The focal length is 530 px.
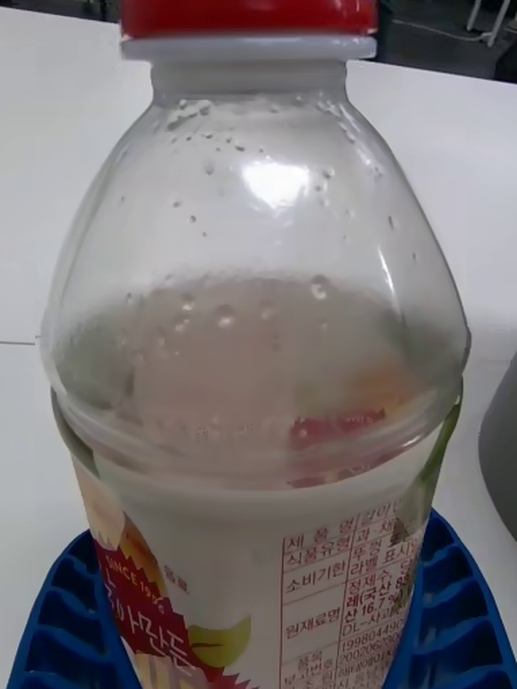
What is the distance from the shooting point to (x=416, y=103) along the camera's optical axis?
0.671 meters

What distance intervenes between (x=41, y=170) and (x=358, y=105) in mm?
389

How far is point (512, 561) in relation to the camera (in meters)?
0.231

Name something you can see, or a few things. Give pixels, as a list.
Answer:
- plastic bottle [259, 363]

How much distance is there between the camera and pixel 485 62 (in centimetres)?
313.2

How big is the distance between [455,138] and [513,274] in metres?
0.265

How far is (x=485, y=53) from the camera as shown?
10.770 feet

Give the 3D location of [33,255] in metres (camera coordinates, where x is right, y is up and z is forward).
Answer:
(-0.149, 0.059, 0.353)

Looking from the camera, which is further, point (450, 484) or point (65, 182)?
point (65, 182)

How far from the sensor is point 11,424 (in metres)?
0.254

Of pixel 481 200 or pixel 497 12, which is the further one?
pixel 497 12

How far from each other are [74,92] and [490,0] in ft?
12.830

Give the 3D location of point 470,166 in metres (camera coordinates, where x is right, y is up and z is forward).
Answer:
(0.219, 0.184, 0.543)

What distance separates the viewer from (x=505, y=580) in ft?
0.735

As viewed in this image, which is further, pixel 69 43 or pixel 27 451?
pixel 69 43

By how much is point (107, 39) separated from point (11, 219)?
453 mm

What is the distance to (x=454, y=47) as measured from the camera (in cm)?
332.4

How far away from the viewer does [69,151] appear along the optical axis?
463 mm
